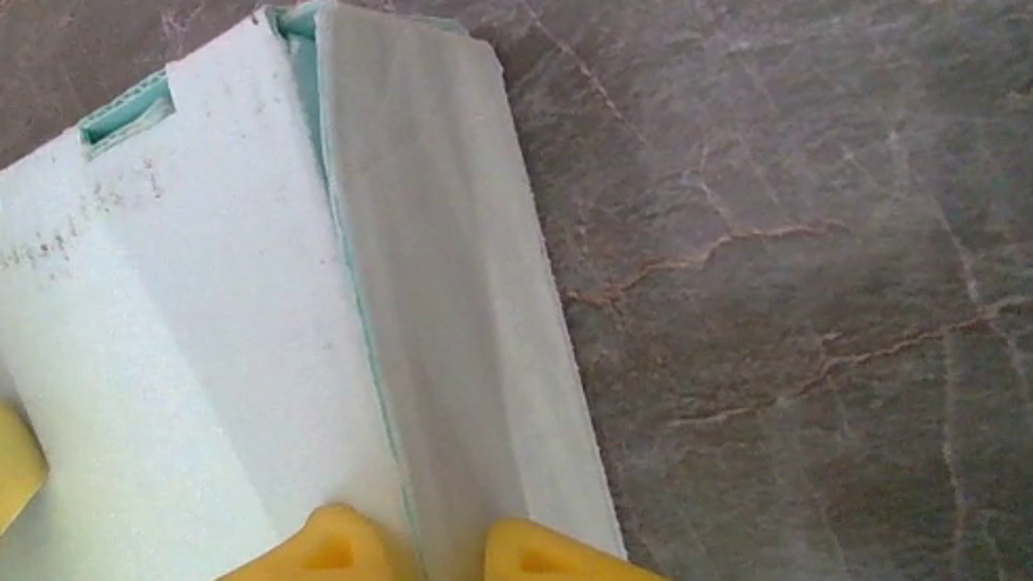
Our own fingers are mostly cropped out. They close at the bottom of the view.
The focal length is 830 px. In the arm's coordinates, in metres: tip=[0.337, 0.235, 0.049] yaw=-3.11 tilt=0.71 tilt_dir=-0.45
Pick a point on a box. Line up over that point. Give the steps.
Box: at (207, 321)
Going straight down, the gripper lands at: (551, 490)
Error right in the image ≈ -0.029 m
Error up in the image ≈ 0.026 m
Image right, in the arm's axes = (cos(yaw), sin(yaw)) = (cos(-3.11), sin(-3.11)) = (-1.000, -0.032)
Image up, in the arm's axes = (-sin(yaw), cos(yaw)) = (0.032, -1.000)
Move = error right × image right + error up × image up = -0.029 × (-1.000, -0.032) + 0.026 × (0.032, -1.000) = (0.030, -0.025) m
New position = tip + move = (0.337, 0.235) + (0.030, -0.025) = (0.367, 0.210) m
Length of the move = √(0.030² + (-0.025)²) = 0.039 m
Lined up already (within 0.02 m)? 0.039 ≥ 0.02, so no
